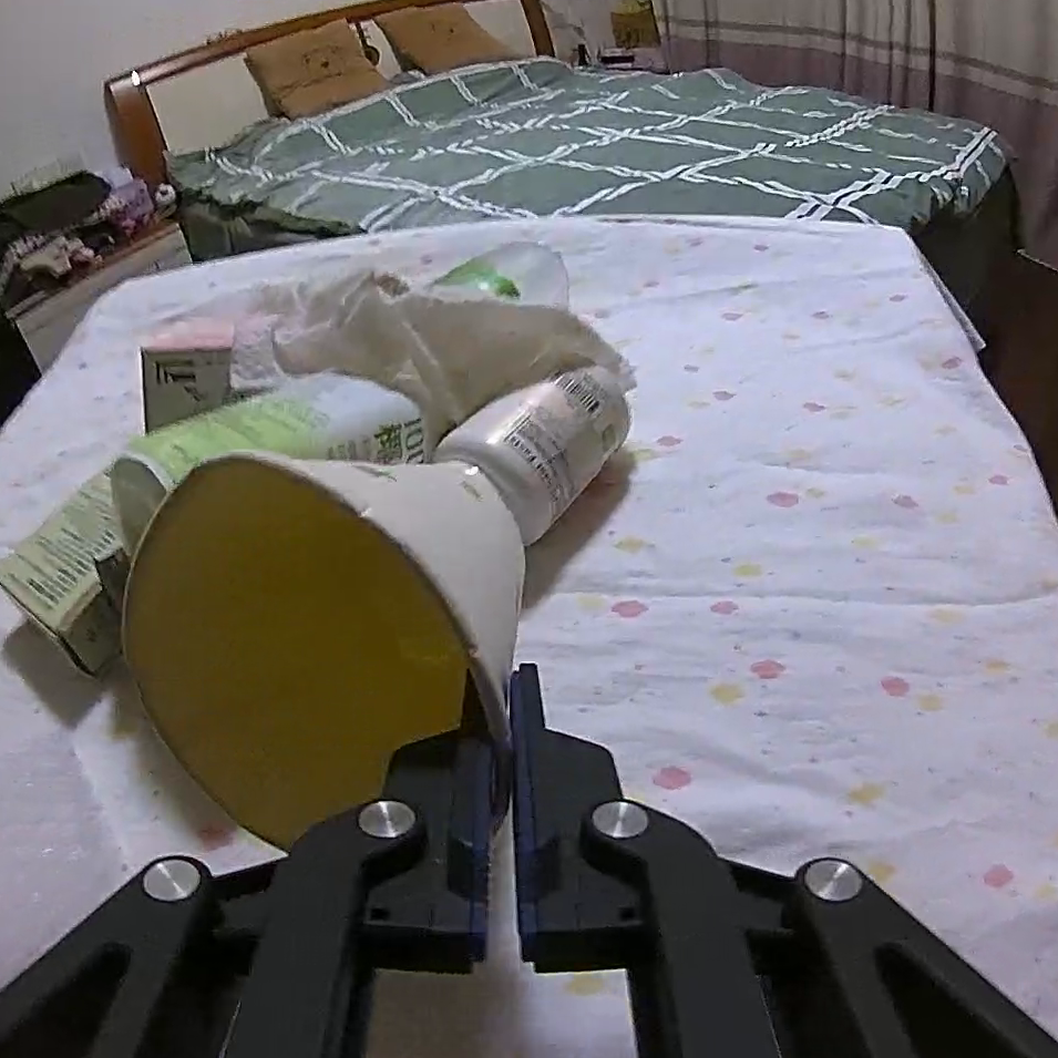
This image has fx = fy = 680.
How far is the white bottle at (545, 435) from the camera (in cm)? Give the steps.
True span ≈ 4.0 cm
Edge pixels: (507, 396), (590, 480)
Apparent span = √((590 - 507)² + (480 - 396)²) = 118 px
Depth = focal length × true span / apparent span = 680 × 4.0 / 118 = 23.1 cm
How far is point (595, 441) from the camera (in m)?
0.234
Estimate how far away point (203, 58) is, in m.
1.793
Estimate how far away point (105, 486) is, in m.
0.260
